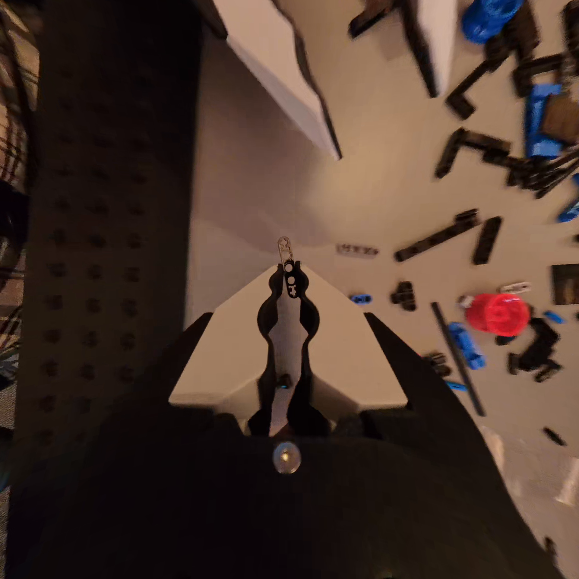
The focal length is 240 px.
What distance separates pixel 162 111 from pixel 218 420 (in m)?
0.19

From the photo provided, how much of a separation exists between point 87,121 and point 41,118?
0.092 ft

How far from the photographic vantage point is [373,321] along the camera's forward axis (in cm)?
9.0

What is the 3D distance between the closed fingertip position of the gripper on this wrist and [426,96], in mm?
179

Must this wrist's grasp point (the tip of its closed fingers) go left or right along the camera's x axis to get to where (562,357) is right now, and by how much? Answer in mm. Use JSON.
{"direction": "right", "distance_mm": 219}

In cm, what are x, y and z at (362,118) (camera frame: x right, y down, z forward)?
(5.6, -13.3, 18.9)

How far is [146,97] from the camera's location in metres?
0.16

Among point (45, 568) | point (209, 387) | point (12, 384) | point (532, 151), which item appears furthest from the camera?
point (12, 384)

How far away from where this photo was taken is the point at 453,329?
18.9 cm

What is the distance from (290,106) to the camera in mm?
108

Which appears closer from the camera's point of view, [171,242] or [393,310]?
[171,242]

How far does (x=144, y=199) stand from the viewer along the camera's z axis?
15.9 cm

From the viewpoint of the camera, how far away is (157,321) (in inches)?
6.35

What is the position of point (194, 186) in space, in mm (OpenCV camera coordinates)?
(-71, -77, 181)

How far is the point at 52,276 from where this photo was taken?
0.15m

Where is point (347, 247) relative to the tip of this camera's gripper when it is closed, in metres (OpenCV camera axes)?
(0.044, -0.017, 0.031)

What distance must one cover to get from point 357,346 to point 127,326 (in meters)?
0.15

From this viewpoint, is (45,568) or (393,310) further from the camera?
(393,310)

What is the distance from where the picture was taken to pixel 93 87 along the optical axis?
6.17 inches

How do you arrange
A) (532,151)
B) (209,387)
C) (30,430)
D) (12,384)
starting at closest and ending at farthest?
(209,387), (30,430), (532,151), (12,384)

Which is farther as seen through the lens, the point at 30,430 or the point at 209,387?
the point at 30,430

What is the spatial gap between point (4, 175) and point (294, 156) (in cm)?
18.7

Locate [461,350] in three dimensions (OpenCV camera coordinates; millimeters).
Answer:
(133, 47, 187)

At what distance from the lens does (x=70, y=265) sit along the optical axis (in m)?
0.15

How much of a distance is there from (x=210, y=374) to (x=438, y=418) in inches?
2.40

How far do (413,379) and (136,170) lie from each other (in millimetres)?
192

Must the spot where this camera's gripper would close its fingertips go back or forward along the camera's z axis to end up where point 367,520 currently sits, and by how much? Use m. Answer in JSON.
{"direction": "back", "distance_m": 0.111}
